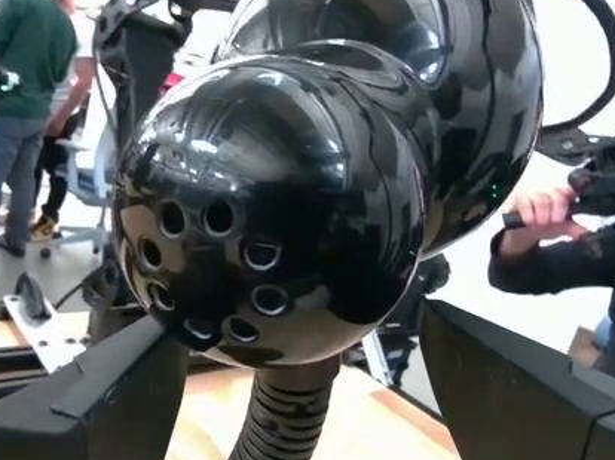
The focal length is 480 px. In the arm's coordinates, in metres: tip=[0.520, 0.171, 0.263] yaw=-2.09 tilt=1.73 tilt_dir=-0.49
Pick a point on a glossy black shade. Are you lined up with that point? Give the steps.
Glossy black shade: pixel (326, 158)
Going straight down, the gripper lands at: (312, 321)
Offset right in the image ≈ -0.010 m (as if seen from straight overhead; perspective puts the point's pixel right of the landing spot)
Offset up in the image ≈ -0.035 m (as if seen from straight overhead; perspective puts the point's pixel above the landing spot)
Image right, in the arm's axes = (cos(yaw), sin(yaw)) = (cos(-2.09), sin(-2.09)) = (-0.496, -0.868)
Image up, in the arm's axes = (-sin(yaw), cos(yaw)) = (0.868, -0.496)
Move = offset right · image right + offset up · image up = -0.010 · (-0.496, -0.868) + (-0.035) · (0.868, -0.496) = (-0.025, 0.026) m
Target = tip + move = (0.520, 0.171) + (-0.025, 0.026) = (0.495, 0.197) m
Distance to move = √((-0.025)² + 0.026²) = 0.036 m
Lined up (within 0.02 m)? 0.036 ≥ 0.02, so no
